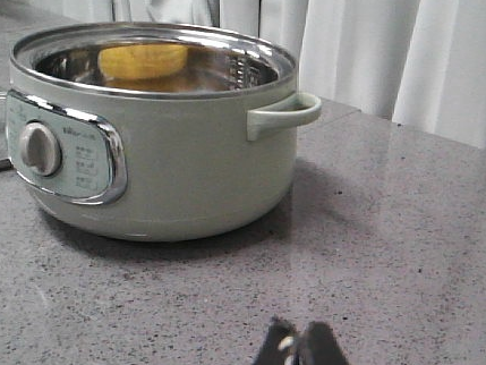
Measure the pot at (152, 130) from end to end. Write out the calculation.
True span ≈ 22.3 cm
Edges: (7, 131), (295, 131)
Span in pixels = 295 - 7 = 288 px
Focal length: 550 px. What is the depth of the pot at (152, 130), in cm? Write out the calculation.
Depth = focal length * true span / span in pixels = 550 * 22.3 / 288 = 42.6 cm
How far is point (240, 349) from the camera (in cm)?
36.4
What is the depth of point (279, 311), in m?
0.403
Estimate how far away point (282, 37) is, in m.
0.874
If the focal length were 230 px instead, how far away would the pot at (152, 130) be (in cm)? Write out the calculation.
Depth = focal length * true span / span in pixels = 230 * 22.3 / 288 = 17.8 cm
